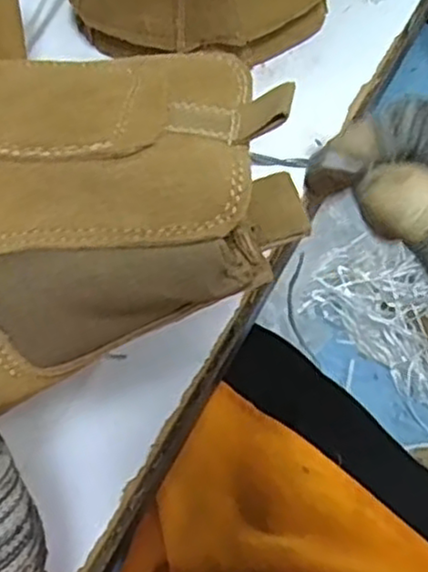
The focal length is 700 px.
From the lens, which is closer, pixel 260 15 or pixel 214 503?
pixel 260 15

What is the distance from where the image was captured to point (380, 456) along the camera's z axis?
0.585m

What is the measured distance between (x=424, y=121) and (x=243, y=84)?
0.206 ft

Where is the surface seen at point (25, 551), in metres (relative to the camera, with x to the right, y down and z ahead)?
(-0.057, 0.079, 0.219)

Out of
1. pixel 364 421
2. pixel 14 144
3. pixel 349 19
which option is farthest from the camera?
pixel 364 421

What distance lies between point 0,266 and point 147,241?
0.044 m

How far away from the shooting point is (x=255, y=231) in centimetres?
23.7

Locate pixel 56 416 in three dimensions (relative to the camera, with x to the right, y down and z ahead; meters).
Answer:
(-0.082, 0.067, 0.370)

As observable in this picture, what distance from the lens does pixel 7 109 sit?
20.9cm

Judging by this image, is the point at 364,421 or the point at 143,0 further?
the point at 364,421

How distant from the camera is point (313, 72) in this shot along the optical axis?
18.80 inches

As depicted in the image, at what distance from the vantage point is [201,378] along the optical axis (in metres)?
0.382

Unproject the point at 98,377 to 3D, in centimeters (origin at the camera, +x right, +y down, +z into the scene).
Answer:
(-6.2, 4.8, 38.3)

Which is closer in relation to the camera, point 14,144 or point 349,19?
point 14,144

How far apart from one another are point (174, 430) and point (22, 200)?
0.648 ft

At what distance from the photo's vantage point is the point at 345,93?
46.7 cm

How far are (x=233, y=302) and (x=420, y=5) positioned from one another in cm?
27.9

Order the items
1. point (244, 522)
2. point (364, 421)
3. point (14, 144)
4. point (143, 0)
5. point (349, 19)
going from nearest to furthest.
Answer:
point (14, 144) → point (143, 0) → point (349, 19) → point (244, 522) → point (364, 421)

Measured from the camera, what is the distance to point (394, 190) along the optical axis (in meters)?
0.221

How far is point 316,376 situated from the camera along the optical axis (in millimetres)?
638

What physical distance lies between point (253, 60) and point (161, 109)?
0.904ft

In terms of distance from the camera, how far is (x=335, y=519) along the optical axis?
0.517 metres

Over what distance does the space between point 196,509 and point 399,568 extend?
16.3 centimetres
